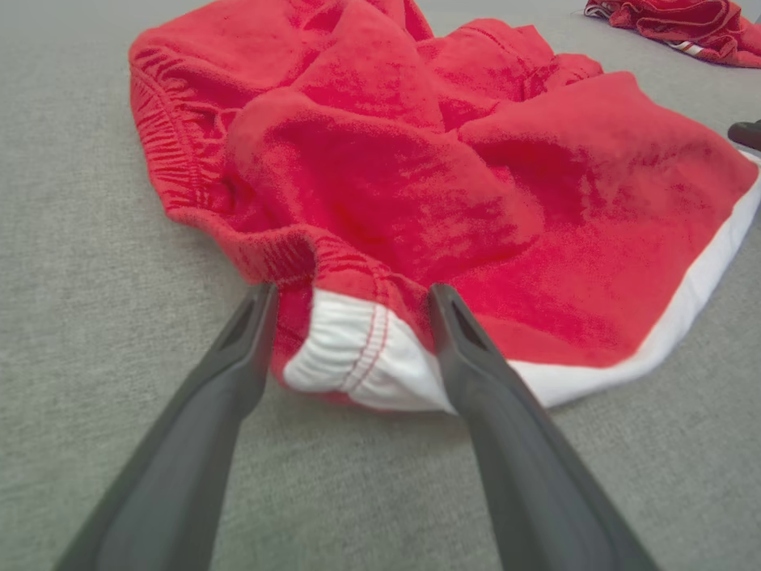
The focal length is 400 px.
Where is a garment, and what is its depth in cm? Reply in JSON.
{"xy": [415, 175], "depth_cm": 13.0}
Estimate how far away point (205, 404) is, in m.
0.069
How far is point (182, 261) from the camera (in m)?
0.140
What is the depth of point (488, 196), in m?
0.141
